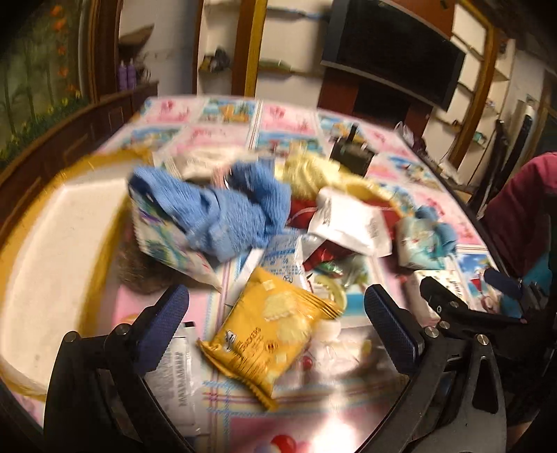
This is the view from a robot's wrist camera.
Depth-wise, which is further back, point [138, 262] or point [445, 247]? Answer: Point [445, 247] is more distant.
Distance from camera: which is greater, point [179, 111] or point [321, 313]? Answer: Point [179, 111] is further away.
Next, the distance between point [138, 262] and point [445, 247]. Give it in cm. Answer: Roughly 31.9 cm.
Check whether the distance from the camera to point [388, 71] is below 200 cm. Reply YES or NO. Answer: YES
